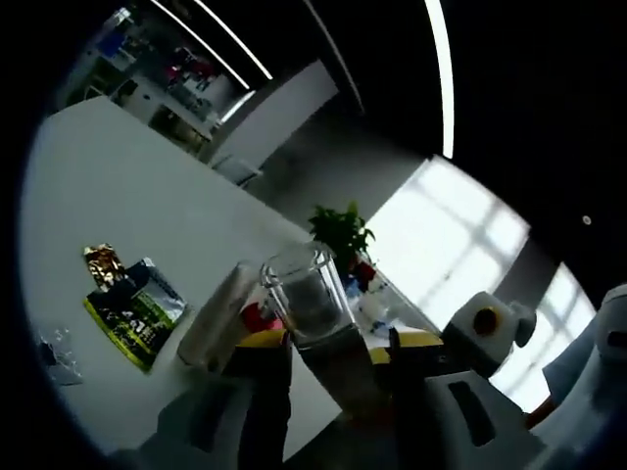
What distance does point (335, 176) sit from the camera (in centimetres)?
281.1

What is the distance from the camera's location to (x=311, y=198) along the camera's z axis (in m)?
2.847

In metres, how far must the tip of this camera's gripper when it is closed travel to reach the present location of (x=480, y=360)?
0.147

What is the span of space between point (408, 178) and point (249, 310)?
2657 millimetres

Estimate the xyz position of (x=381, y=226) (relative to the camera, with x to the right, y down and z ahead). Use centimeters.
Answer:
(56.6, -17.1, 243.5)

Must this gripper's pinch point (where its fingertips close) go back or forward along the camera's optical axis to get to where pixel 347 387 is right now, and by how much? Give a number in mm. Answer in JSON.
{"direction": "back", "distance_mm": 34}

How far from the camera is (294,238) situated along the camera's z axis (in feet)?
3.975

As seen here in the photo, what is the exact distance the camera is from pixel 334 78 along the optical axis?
8.033 ft

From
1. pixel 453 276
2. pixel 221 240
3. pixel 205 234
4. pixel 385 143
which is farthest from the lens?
pixel 385 143

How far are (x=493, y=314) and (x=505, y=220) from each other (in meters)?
2.613

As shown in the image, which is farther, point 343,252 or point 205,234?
point 343,252

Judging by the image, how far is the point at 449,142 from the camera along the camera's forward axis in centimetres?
192.7

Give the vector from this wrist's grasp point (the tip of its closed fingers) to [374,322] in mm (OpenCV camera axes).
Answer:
(173, 294, 693)

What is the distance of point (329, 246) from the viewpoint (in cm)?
101.9

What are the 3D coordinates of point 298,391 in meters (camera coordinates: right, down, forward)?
(-0.061, 0.254, 0.280)

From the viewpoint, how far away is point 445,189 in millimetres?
2272

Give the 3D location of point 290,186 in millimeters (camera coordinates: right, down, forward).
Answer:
(-658, -820, 3007)

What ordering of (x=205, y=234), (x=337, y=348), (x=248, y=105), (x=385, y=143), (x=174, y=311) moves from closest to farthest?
(x=337, y=348) → (x=174, y=311) → (x=205, y=234) → (x=248, y=105) → (x=385, y=143)

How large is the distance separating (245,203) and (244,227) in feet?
1.065

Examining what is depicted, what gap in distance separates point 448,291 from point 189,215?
2.288 m

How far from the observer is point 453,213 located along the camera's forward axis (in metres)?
2.160

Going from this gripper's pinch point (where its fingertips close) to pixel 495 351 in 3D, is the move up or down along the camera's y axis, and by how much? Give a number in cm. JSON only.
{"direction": "down", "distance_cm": 4.5}

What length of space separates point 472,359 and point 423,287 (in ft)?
7.037

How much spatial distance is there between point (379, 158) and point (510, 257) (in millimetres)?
2153

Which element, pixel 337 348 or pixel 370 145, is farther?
pixel 370 145

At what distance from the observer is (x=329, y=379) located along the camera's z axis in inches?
3.42
